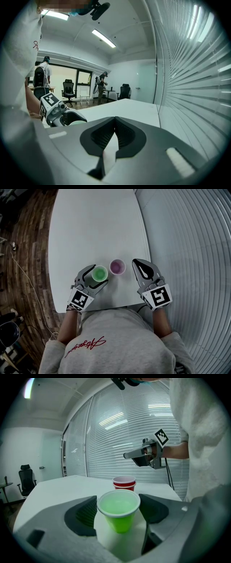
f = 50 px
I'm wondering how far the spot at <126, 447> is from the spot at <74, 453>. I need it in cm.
95.3 centimeters
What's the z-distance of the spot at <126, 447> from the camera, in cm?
41.1 centimeters
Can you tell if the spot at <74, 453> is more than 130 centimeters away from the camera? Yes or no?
no
